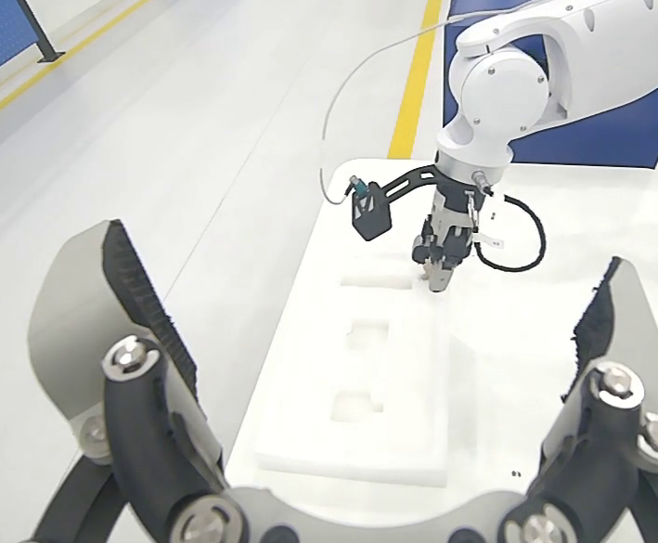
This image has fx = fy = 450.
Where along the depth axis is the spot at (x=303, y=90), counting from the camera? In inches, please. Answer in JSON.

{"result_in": 89}

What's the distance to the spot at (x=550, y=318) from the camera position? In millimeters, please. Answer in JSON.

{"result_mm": 558}

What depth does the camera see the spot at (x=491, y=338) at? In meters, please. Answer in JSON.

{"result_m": 0.55}

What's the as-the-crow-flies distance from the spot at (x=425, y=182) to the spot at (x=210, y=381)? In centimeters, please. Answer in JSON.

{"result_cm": 103}

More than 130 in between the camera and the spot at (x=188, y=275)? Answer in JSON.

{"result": false}

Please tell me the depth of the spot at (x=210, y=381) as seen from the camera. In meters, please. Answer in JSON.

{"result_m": 1.30}

